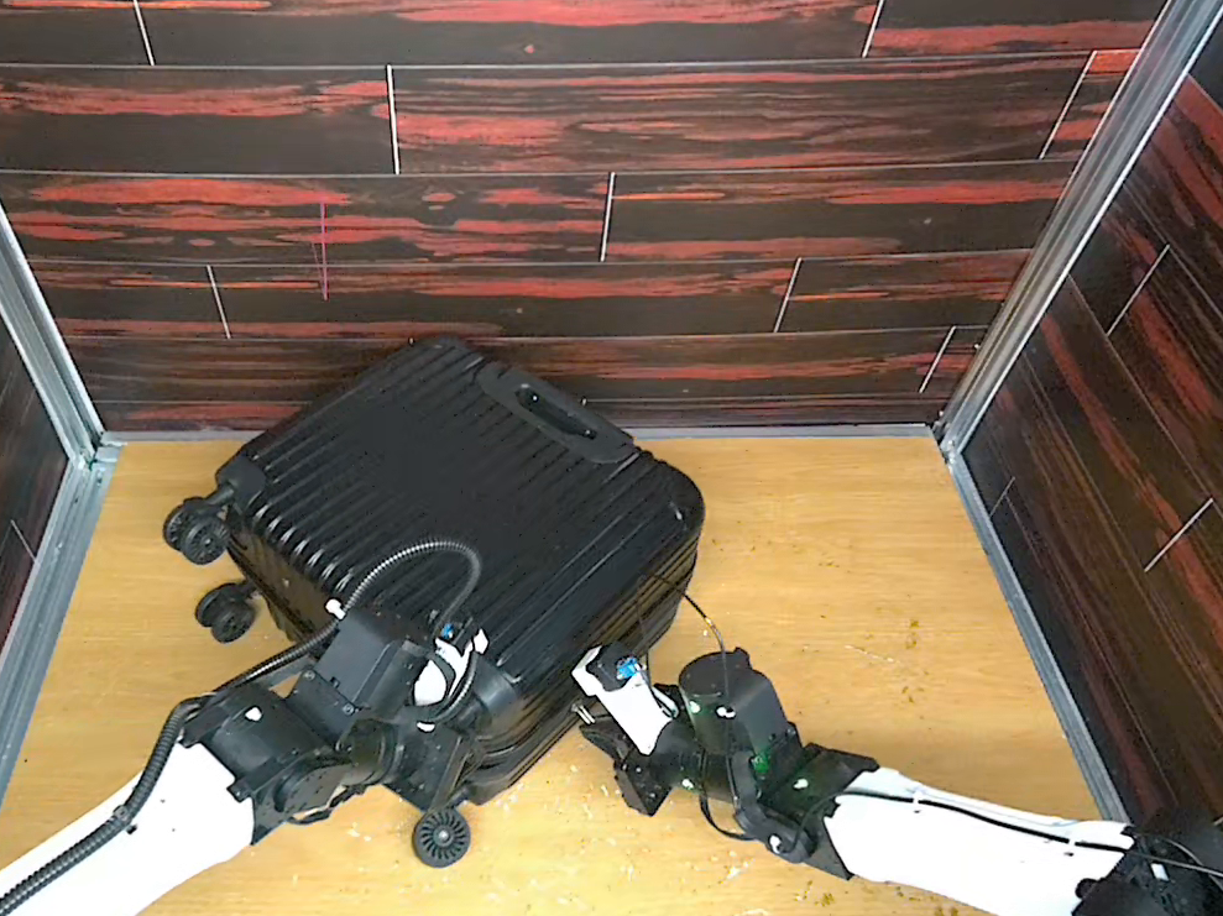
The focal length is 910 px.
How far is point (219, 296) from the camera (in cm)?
107.5
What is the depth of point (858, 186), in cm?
97.4
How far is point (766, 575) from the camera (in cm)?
110.0
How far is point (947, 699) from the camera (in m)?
0.978
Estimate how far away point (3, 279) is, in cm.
103.3
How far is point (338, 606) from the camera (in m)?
0.603
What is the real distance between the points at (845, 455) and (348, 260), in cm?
69.9
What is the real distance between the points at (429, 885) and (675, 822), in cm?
25.0
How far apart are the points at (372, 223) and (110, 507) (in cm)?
50.1
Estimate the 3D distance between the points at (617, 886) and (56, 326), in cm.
91.9
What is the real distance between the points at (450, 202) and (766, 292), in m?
0.391
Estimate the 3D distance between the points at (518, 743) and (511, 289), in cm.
53.0
